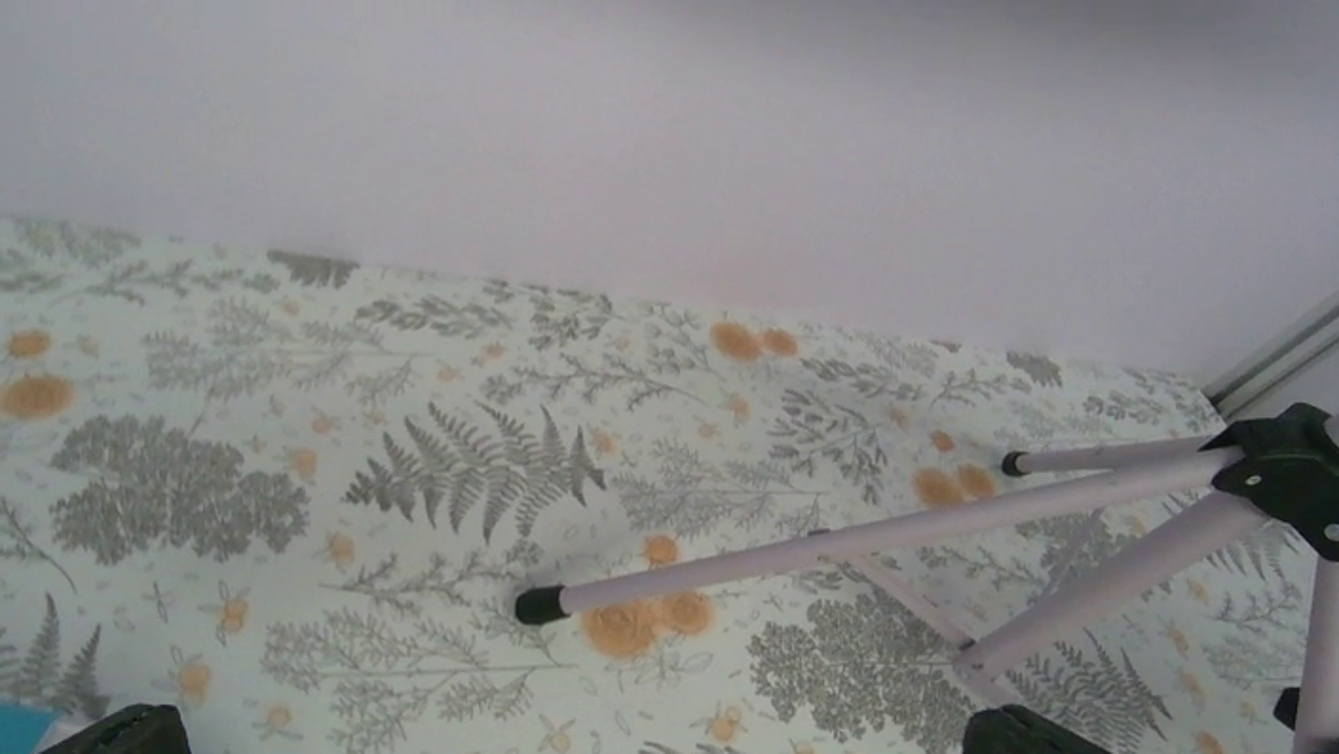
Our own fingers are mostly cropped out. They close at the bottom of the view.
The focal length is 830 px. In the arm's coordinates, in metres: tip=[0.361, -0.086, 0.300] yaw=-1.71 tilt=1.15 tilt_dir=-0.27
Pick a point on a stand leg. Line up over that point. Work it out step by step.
Stand leg: at (1220, 517)
Going straight down, the gripper lands: below the picture
Error right in the picture ≈ 0.281 m
Error up in the picture ≈ 0.148 m
Picture right, in the arm's axes = (cos(yaw), sin(yaw)) = (cos(-1.71), sin(-1.71)) = (-0.139, -0.990)
Picture up, in the arm's axes = (-sin(yaw), cos(yaw)) = (0.990, -0.139)
Move = error right × picture right + error up × picture up = 0.281 × (-0.139, -0.990) + 0.148 × (0.990, -0.139) = (0.107, -0.299) m
New position = tip + move = (0.361, -0.086) + (0.107, -0.299) = (0.468, -0.385) m
Length of the move = √(0.107² + (-0.299)²) = 0.318 m
Lined up before the move (within 0.02 m)? 0.318 ≥ 0.02, so no
